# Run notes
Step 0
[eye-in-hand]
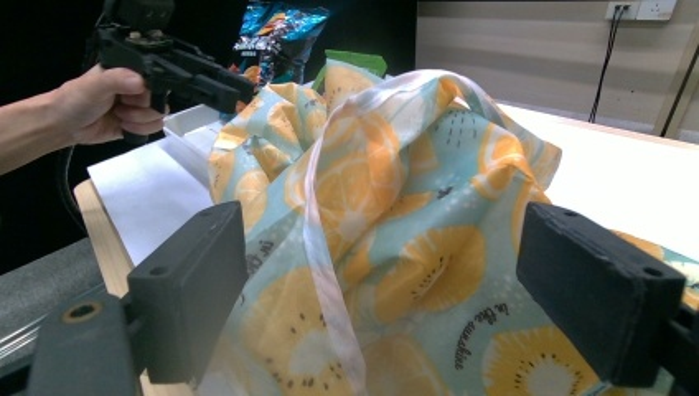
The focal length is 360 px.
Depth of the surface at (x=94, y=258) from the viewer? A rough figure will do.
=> ~149 centimetres
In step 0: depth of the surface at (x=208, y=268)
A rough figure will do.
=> ~7 centimetres
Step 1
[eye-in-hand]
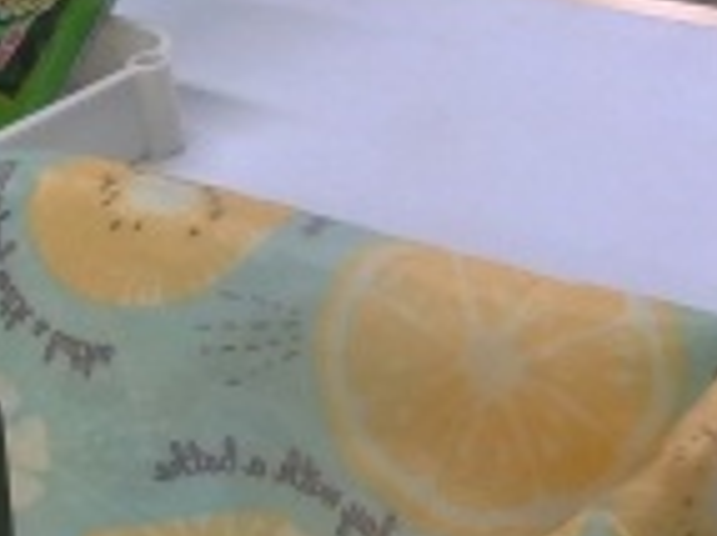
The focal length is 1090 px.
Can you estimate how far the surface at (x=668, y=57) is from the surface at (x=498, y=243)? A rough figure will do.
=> ~15 centimetres
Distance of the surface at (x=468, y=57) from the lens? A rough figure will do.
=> ~48 centimetres
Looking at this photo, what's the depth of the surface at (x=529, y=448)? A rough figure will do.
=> ~16 centimetres
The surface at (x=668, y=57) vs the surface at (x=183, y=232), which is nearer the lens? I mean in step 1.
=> The surface at (x=183, y=232)
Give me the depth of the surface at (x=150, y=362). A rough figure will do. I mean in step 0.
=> ~6 centimetres
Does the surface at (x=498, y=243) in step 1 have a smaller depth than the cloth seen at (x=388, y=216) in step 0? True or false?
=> False
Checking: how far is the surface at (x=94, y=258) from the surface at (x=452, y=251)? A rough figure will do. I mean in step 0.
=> ~177 centimetres
